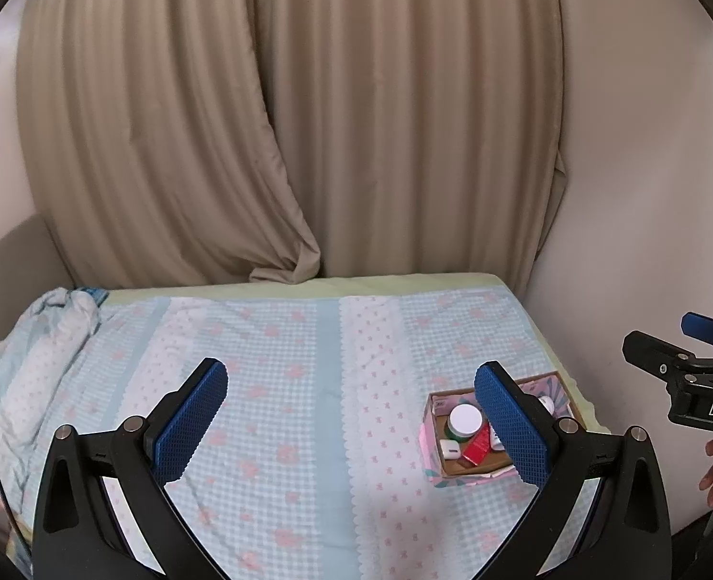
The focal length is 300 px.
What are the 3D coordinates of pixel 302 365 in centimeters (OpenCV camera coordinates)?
(-14.5, 20.1, 76.1)

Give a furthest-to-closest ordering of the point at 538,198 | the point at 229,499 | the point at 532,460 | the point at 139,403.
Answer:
the point at 538,198, the point at 139,403, the point at 229,499, the point at 532,460

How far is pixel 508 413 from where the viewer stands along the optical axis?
8.5 cm

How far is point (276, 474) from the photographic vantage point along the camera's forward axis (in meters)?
0.51

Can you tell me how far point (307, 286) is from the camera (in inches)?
39.39

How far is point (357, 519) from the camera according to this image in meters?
0.44

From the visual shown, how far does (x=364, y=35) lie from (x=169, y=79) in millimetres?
559

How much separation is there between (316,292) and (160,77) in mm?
867

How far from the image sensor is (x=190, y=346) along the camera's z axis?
0.79 metres

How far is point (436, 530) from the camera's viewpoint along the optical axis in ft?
1.35

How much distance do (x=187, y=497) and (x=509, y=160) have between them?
122.9 cm

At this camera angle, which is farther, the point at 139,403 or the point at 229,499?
the point at 139,403

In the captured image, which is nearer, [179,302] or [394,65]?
[394,65]

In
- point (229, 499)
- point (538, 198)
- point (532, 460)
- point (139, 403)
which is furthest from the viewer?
point (538, 198)

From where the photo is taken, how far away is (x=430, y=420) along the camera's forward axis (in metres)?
0.53

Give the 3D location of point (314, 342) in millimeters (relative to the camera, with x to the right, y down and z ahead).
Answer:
(-121, 151, 832)

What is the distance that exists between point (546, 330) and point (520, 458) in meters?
1.06

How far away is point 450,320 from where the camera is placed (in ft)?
2.83

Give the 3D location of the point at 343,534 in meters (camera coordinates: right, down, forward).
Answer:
(-0.022, 0.462, 0.412)

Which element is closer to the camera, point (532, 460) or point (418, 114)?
point (532, 460)

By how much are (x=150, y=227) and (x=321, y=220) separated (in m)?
0.59

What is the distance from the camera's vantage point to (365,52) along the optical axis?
0.62 m

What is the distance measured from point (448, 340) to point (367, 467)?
0.43m
